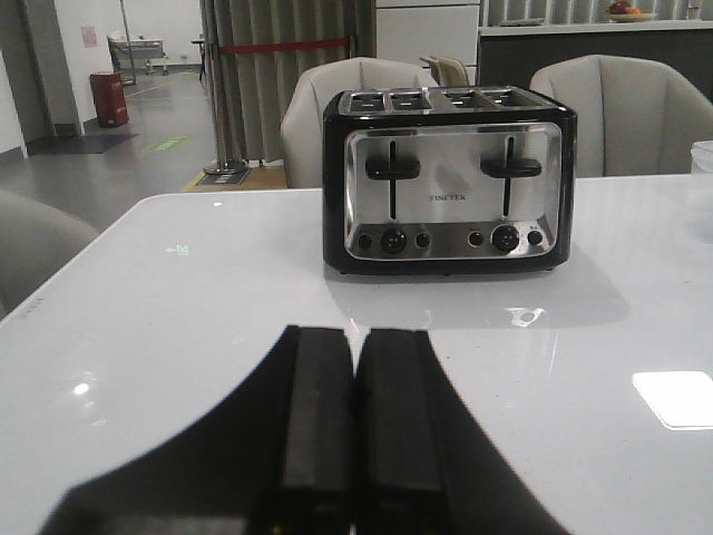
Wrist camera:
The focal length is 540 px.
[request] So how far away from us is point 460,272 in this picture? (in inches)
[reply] It's roughly 22.9 inches from the lens.
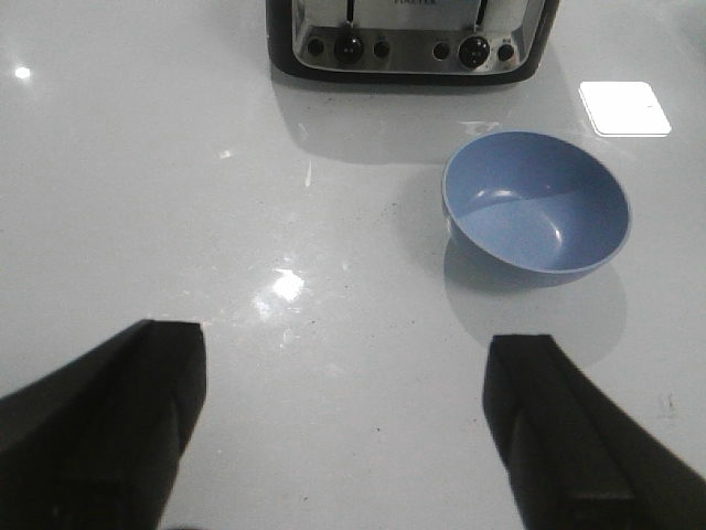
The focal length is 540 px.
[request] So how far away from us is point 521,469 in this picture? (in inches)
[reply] It's roughly 3.5 inches from the lens.
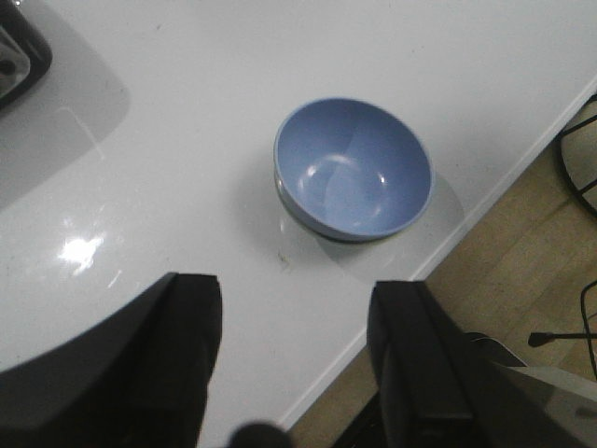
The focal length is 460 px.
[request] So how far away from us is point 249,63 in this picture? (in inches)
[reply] It's roughly 19.8 inches from the lens.
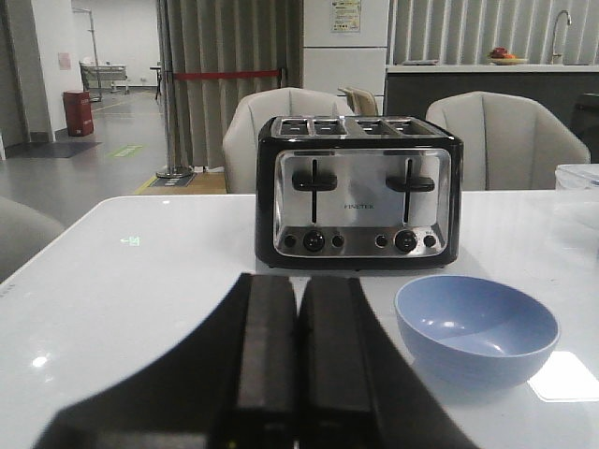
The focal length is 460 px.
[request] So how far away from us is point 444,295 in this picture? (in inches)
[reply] It's roughly 18.4 inches from the lens.
